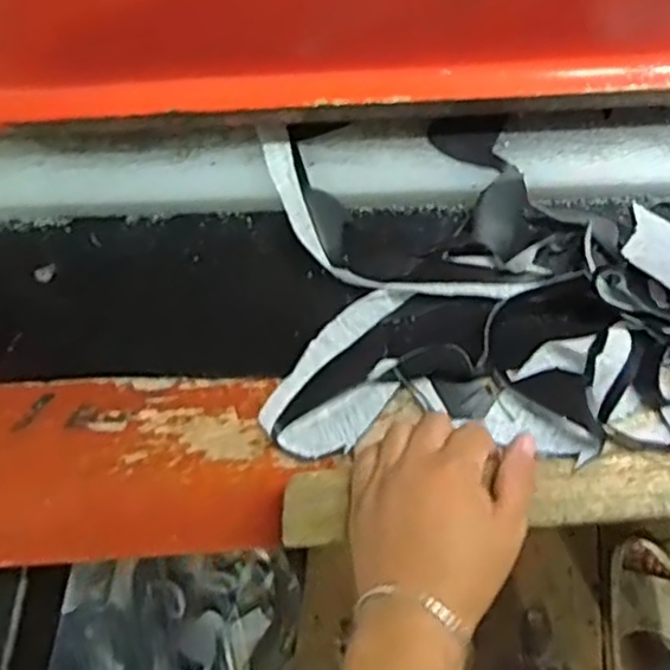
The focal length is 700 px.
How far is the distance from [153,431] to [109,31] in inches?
10.48

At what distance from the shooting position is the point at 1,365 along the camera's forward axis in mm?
567

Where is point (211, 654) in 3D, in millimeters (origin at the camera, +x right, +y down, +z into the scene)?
(-140, 403, 1106)

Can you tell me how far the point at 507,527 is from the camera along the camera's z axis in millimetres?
399

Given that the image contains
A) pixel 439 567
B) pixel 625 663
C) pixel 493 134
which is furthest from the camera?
pixel 625 663

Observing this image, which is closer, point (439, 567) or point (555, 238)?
point (439, 567)

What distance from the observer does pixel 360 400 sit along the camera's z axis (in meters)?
0.50

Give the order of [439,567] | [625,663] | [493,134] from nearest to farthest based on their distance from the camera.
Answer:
1. [439,567]
2. [493,134]
3. [625,663]

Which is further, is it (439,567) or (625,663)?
(625,663)

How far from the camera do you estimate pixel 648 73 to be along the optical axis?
44.4cm

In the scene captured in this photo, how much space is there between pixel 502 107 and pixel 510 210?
7.9cm

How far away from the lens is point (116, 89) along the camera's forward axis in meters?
0.51

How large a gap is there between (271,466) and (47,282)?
23.2 cm

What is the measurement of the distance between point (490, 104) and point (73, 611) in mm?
635

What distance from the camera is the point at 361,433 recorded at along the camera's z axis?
0.49 metres

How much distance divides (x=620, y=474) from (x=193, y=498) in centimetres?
27.3

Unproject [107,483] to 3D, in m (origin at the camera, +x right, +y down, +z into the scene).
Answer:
(-0.137, 0.087, 0.534)

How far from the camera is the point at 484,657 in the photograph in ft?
4.05

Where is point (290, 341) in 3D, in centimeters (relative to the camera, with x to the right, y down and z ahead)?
(-2.6, -0.1, 55.0)

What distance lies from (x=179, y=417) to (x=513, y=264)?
0.822 feet

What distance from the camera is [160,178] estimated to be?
0.58m

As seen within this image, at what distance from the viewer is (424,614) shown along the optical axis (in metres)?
0.38
